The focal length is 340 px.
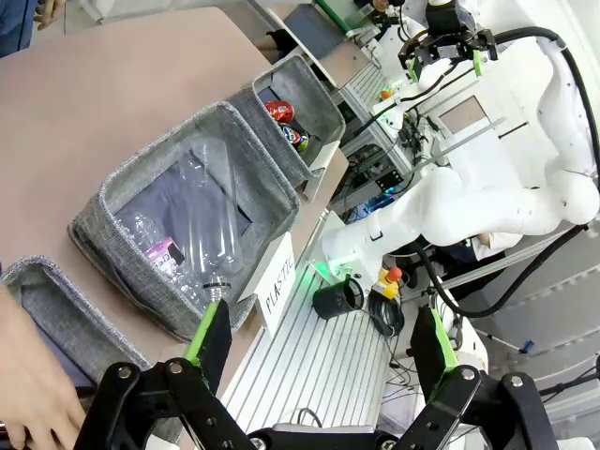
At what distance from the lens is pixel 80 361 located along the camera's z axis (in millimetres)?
295

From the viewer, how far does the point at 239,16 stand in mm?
2576

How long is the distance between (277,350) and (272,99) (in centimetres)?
56.9

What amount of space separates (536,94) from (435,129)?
49.42 inches

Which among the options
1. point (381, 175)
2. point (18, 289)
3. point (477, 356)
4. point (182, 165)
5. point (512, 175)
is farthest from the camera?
point (381, 175)

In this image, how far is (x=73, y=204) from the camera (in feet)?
1.204

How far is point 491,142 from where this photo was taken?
161.4cm

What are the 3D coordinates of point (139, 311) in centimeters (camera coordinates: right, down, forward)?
(-20.0, 10.2, 38.4)

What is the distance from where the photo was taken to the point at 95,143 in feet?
1.366

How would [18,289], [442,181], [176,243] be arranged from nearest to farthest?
1. [18,289]
2. [176,243]
3. [442,181]

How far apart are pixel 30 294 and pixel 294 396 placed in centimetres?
55.5

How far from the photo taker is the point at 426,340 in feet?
0.397

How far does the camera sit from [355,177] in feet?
6.850

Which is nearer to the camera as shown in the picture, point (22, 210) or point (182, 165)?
point (22, 210)

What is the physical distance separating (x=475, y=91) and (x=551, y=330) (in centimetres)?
214.3

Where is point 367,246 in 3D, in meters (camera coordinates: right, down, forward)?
(0.171, 0.041, 0.857)

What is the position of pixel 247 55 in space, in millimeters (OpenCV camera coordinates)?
(-135, -452, 799)

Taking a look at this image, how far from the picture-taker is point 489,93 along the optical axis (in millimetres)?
2589

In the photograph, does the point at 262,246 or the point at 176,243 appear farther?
the point at 262,246

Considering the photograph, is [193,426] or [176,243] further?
[176,243]

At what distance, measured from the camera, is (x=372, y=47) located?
2.308m

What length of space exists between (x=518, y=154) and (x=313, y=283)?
293.1cm

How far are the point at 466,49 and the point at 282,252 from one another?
420 millimetres
